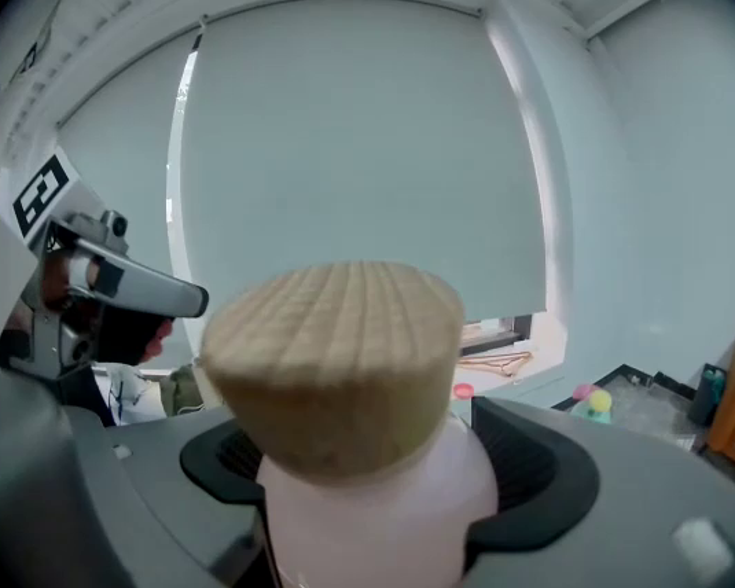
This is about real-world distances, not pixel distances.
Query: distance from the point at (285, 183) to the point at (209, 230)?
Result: roughly 0.393 m
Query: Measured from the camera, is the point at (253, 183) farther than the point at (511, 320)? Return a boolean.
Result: false
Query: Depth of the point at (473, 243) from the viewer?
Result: roughly 0.795 m
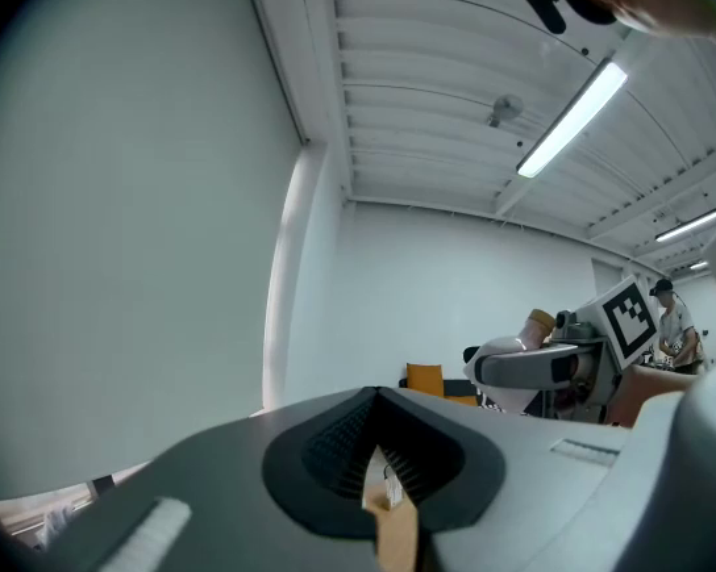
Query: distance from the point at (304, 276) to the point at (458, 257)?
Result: roughly 1.888 m
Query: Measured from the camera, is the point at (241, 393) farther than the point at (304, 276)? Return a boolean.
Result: false
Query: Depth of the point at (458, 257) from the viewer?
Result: roughly 2.273 m
